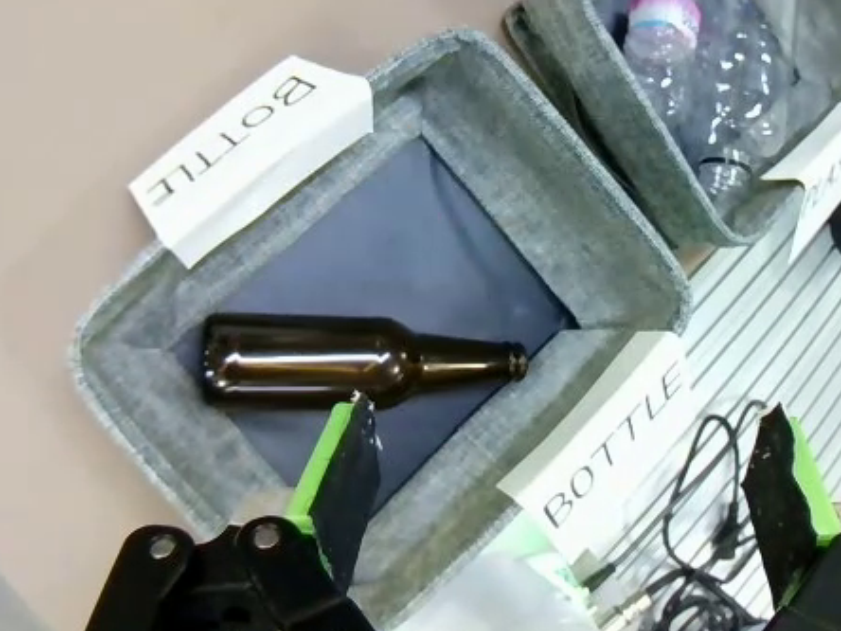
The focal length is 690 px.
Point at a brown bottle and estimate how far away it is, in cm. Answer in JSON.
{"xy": [262, 362], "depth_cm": 35.2}
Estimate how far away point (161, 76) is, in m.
0.381
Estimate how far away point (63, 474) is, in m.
0.340
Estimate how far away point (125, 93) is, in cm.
37.1
